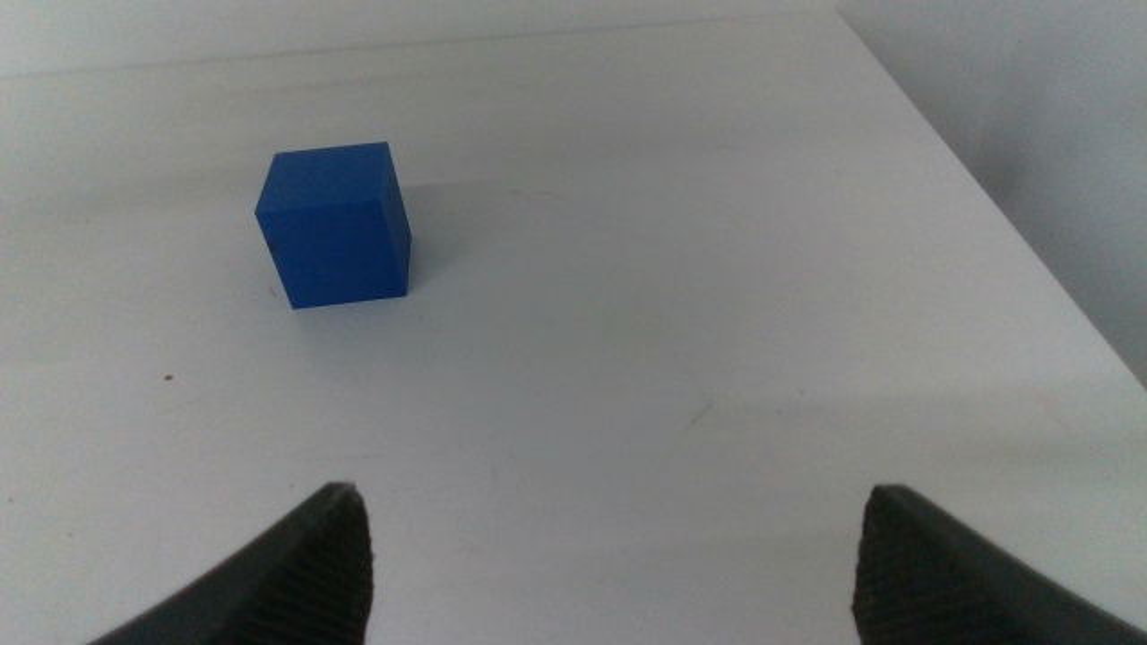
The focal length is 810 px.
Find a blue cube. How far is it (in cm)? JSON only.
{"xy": [328, 212], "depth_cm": 33.6}
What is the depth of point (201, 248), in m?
0.409
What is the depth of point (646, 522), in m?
0.270
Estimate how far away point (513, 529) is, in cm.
27.0
